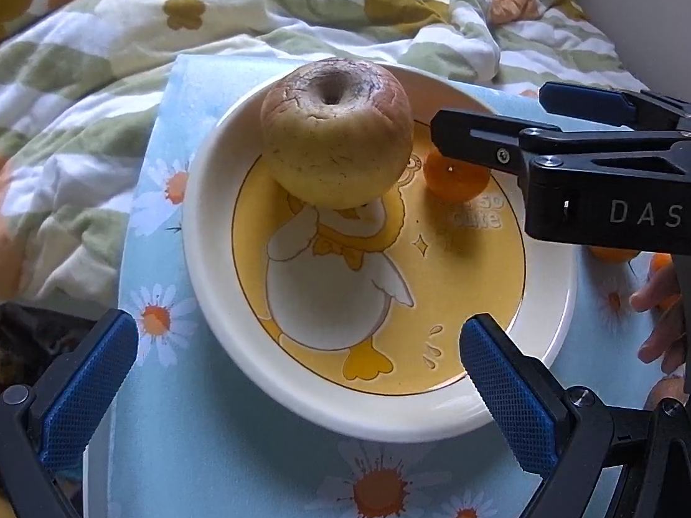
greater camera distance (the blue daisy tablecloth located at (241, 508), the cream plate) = the cream plate
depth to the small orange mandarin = 19.3 centimeters
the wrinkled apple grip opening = 6.5 centimeters
